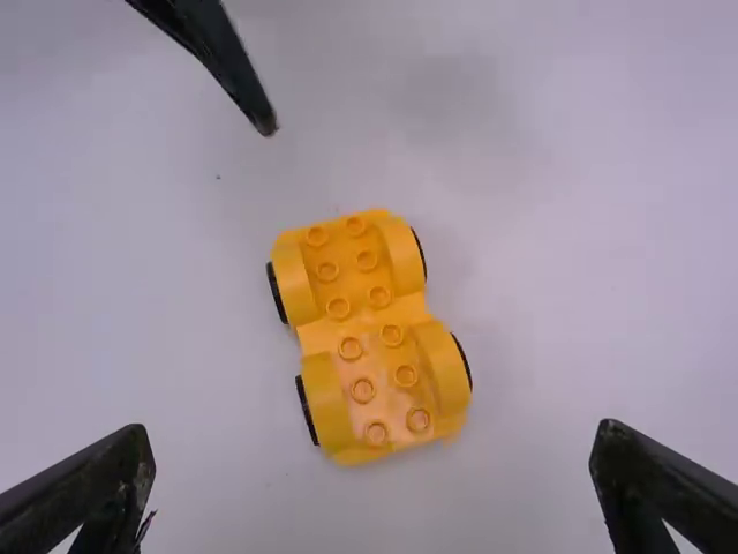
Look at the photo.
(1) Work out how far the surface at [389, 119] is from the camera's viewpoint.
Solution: around 24.1cm
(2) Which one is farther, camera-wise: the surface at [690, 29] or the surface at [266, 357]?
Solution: the surface at [690, 29]
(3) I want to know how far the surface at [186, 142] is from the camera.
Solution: around 23.2cm
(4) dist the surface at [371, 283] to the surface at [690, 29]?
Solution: around 26.7cm
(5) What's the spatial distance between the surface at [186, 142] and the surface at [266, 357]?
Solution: around 12.3cm
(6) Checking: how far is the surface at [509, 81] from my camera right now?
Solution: around 25.4cm
